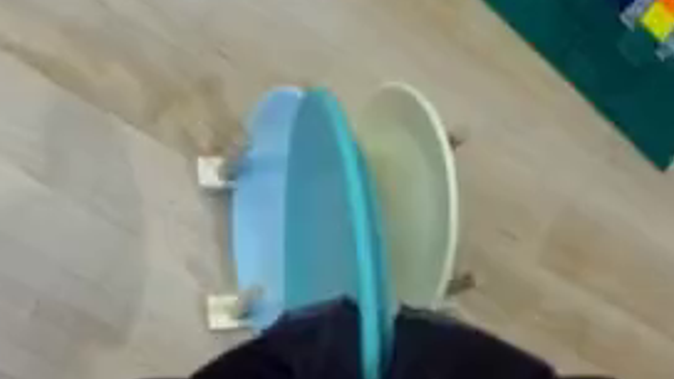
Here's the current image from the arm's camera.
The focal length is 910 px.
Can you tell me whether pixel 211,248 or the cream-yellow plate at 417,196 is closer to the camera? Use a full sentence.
In this photo, of pixel 211,248 and the cream-yellow plate at 417,196, the one closer to the camera is the cream-yellow plate at 417,196.
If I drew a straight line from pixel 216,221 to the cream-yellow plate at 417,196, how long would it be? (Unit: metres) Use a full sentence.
The straight-line distance between pixel 216,221 and the cream-yellow plate at 417,196 is 0.113 meters.
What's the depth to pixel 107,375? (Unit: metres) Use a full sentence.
In camera coordinates, pixel 107,375 has a depth of 0.418 meters.
